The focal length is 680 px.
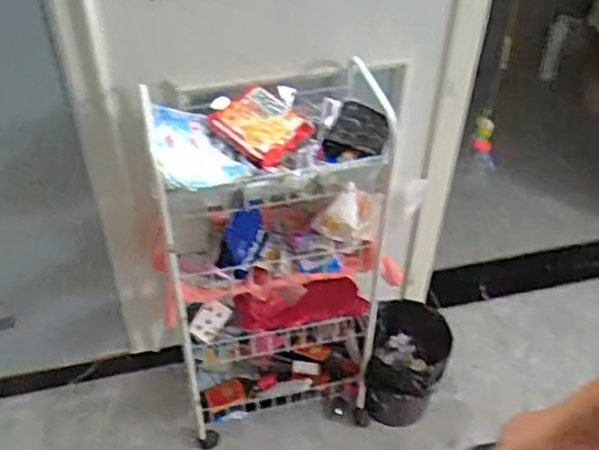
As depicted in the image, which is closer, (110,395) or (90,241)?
(90,241)

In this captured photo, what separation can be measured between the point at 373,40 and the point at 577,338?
45.07 inches

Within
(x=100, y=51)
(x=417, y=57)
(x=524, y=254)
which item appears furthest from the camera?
(x=524, y=254)

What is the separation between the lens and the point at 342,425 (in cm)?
174.2

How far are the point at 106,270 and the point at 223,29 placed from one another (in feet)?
2.282

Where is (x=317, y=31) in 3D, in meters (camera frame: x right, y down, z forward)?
(0.033, -0.369, 1.305)

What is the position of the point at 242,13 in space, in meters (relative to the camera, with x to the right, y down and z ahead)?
(-0.106, -0.388, 1.251)

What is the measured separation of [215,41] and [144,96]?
0.180 m

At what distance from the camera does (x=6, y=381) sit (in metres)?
1.798

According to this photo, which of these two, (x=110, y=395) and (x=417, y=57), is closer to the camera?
(x=417, y=57)

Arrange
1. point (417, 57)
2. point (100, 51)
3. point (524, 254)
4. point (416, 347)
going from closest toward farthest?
point (100, 51) → point (417, 57) → point (416, 347) → point (524, 254)

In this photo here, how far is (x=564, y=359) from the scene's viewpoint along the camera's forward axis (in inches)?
76.18

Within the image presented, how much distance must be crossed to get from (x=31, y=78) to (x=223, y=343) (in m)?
0.687

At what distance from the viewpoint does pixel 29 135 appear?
1.375m

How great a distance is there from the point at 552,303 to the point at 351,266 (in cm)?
96.8

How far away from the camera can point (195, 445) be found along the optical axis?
177.7cm

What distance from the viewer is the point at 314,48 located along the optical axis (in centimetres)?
133.5

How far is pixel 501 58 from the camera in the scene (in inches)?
63.92

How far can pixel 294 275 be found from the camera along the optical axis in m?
1.409

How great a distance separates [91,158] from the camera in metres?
1.443

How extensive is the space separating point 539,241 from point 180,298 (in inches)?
55.63

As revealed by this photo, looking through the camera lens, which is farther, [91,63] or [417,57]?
[417,57]

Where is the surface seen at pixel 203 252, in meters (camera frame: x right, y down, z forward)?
(-0.194, 0.055, 1.361)
